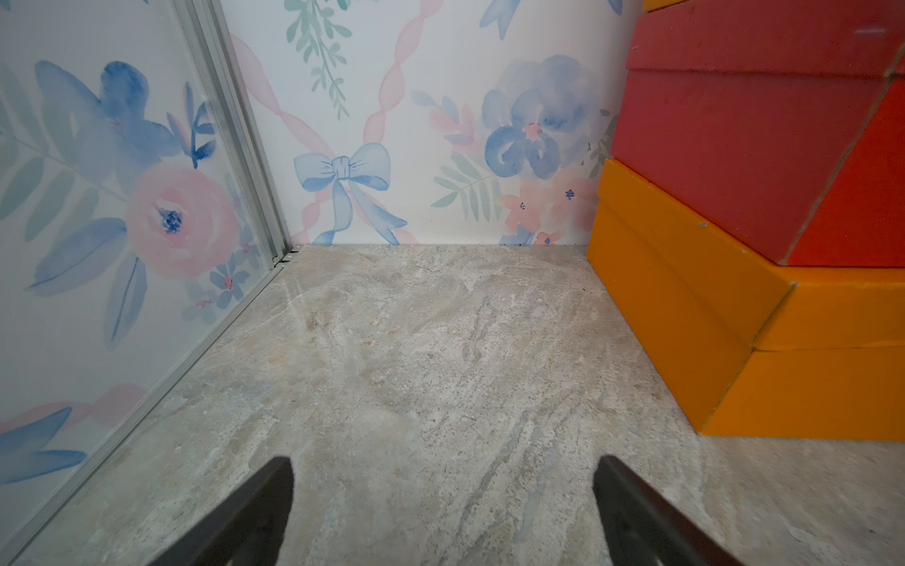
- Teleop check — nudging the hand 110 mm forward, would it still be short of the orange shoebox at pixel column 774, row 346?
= No
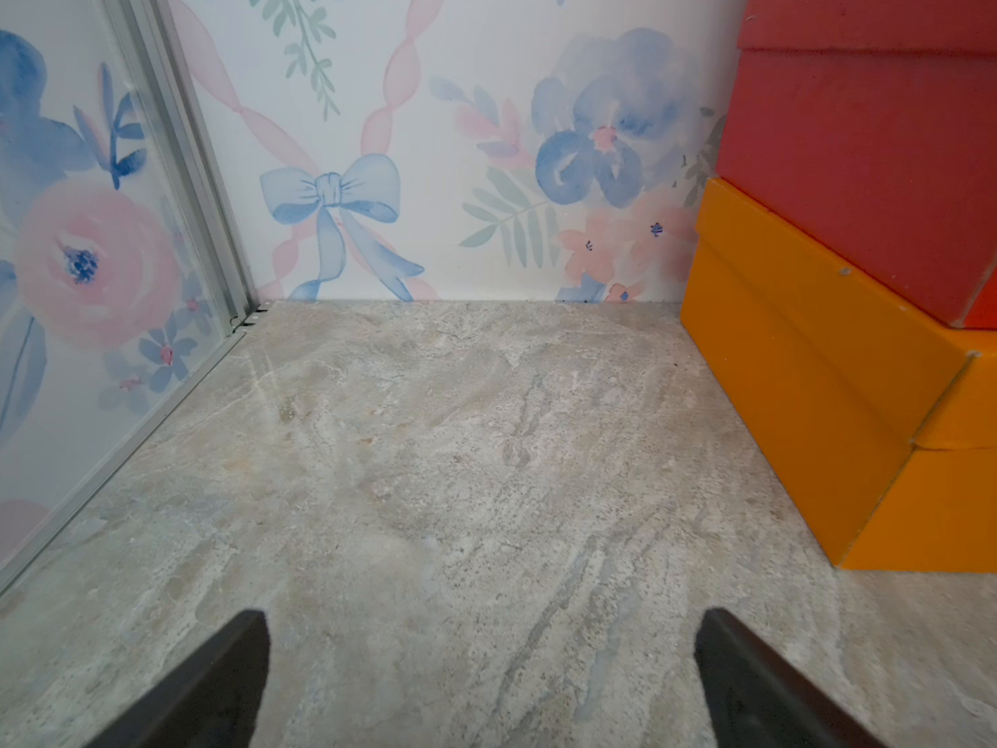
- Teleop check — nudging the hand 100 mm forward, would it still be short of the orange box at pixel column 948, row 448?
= No
